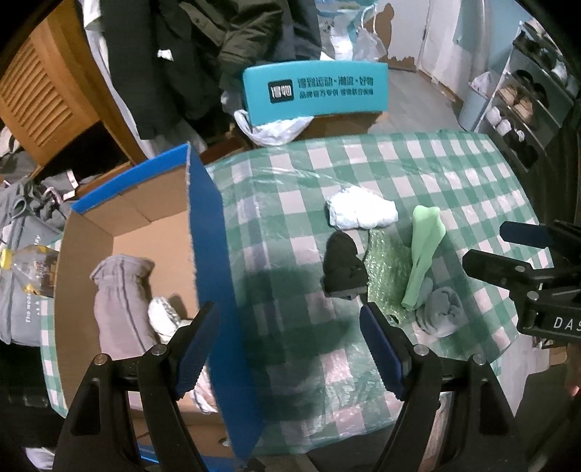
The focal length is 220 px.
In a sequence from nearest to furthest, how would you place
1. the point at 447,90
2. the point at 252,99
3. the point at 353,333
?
the point at 353,333 < the point at 252,99 < the point at 447,90

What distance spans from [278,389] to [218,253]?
0.16 metres

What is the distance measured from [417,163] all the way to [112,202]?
0.48 metres

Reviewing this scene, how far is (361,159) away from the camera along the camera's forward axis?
0.32 meters

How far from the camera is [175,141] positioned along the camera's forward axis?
61.6 cm

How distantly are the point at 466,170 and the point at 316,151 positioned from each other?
302 millimetres

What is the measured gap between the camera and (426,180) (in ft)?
1.03

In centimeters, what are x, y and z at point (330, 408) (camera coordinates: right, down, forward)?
(4.4, 17.5, 18.8)

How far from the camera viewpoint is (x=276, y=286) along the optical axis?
245 mm

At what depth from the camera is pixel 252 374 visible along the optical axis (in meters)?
0.21

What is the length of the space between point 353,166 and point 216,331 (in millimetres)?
305

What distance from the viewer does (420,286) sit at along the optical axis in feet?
0.74

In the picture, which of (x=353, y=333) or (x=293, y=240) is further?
(x=293, y=240)

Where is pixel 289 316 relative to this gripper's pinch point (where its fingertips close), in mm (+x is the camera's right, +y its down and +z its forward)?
(0, 43, 102)

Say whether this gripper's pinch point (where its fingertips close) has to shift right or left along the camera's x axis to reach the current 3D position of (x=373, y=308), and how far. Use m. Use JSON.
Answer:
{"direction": "right", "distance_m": 0.042}

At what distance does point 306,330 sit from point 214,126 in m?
0.80

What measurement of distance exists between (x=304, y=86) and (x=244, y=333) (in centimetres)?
47.0

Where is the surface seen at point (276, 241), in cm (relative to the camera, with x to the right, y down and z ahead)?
(-1.5, -0.4, 26.6)

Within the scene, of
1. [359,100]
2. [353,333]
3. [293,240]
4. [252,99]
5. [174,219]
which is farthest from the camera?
[359,100]

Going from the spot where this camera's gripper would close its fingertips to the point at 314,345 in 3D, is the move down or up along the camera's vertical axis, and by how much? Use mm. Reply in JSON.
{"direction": "down", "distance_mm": 73}

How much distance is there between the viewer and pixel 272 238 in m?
0.27

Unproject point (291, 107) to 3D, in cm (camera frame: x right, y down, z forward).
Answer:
(0.5, -30.0, 42.0)

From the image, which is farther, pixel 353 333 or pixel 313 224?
pixel 313 224

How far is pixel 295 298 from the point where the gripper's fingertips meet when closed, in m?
0.11

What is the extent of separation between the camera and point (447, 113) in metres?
0.96

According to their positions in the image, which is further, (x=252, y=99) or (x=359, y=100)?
(x=359, y=100)

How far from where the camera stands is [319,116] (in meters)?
0.45
